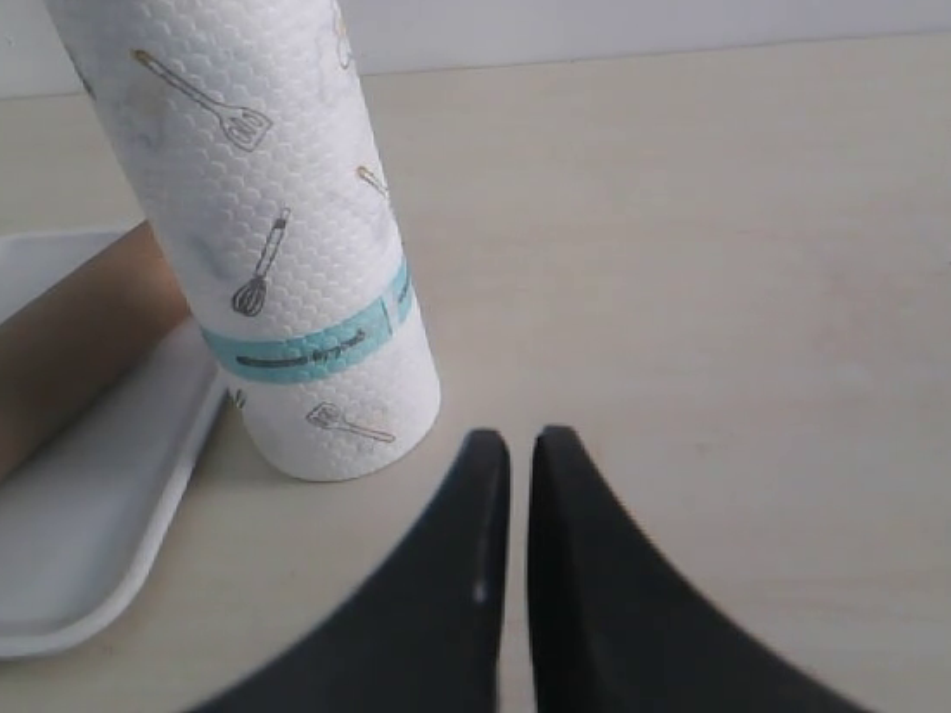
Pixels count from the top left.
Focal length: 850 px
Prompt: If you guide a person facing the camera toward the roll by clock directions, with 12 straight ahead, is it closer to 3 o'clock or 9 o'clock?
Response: 3 o'clock.

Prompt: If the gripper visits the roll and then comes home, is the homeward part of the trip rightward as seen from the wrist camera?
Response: Yes.

